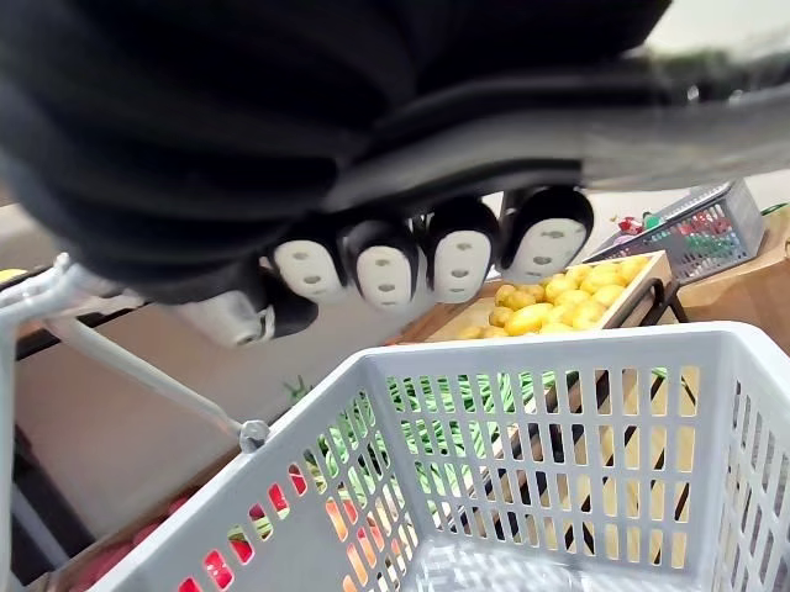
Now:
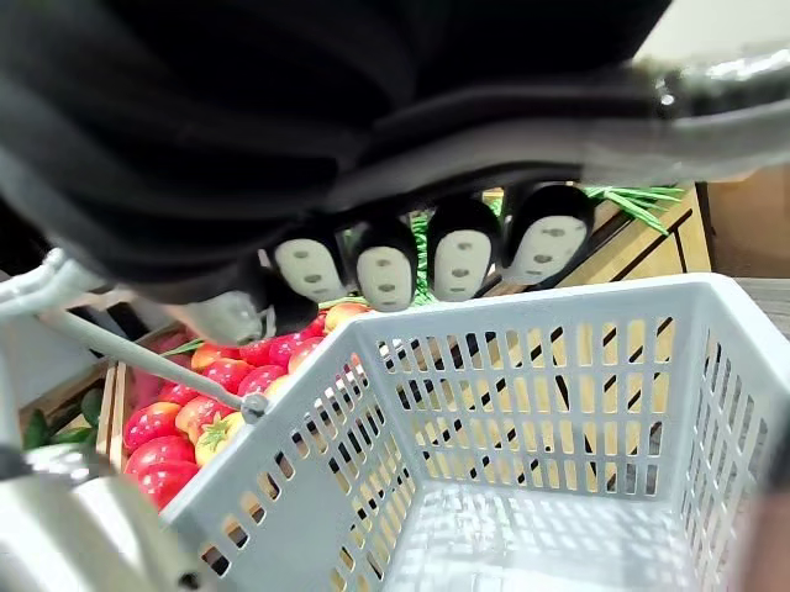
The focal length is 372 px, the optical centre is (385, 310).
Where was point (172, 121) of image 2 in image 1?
on the gripper
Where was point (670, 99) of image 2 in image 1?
moved
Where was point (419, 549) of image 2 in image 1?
out of view
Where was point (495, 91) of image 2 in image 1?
on the gripper
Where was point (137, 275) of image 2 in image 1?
on the gripper
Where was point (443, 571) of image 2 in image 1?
out of view
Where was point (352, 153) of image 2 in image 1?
on the gripper
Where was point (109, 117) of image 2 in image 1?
on the gripper
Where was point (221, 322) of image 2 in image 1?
on the gripper
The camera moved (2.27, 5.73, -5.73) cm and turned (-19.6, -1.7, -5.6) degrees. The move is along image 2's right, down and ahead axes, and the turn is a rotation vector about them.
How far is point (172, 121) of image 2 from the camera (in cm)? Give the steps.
Match in image 1: it moves with the camera, so can't triangulate
Estimated depth ≈ 4.8 cm
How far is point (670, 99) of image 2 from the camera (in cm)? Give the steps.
Match in image 1: it moved, so can't triangulate
Estimated depth ≈ 5.5 cm
